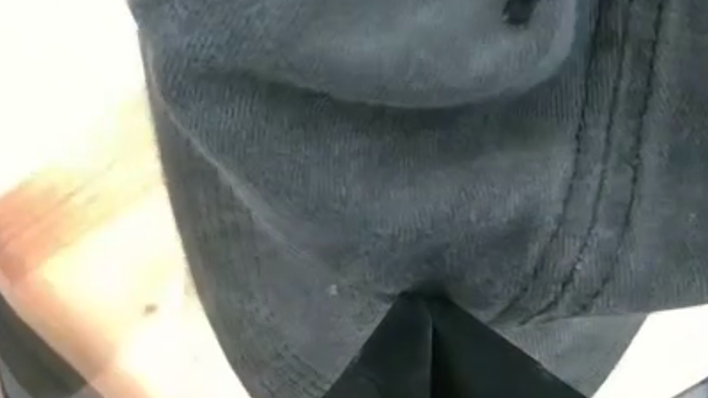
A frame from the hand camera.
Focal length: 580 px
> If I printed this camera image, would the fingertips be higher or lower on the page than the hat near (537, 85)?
The fingertips are lower in the camera image.
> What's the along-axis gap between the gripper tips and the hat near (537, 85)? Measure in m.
Looks like 0.019 m.
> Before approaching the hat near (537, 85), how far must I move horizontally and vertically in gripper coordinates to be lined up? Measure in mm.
It's 24 mm to the right and 40 mm up in the gripper's frame.
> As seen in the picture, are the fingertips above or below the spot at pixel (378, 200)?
In the picture, the fingertips are below the spot at pixel (378, 200).
